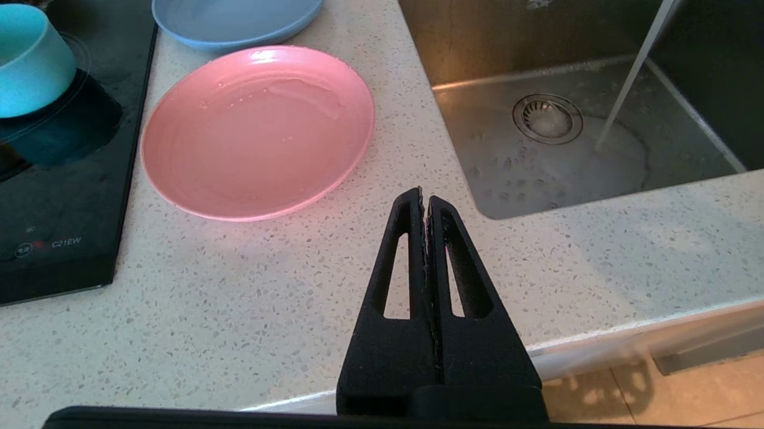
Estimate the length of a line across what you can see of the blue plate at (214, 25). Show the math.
Real span ≈ 15.4 cm
Edges: (159, 25), (306, 25)
Span in the image = 306 - 159 = 147 px
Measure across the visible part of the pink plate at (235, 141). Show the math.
Real span ≈ 20.0 cm
Edges: (146, 171), (370, 96)
Span in the image = √((370 - 146)² + (171 - 96)²) = 236 px
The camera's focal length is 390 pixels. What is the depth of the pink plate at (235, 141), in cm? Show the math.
Depth = focal length × real span / span in the image = 390 × 20.0 / 236 = 33.1 cm
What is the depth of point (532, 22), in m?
0.637
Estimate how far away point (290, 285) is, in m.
0.282
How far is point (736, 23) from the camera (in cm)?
56.7
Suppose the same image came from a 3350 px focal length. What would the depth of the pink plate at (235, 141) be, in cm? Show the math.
Depth = focal length × real span / span in the image = 3350 × 20.0 / 236 = 283.9 cm
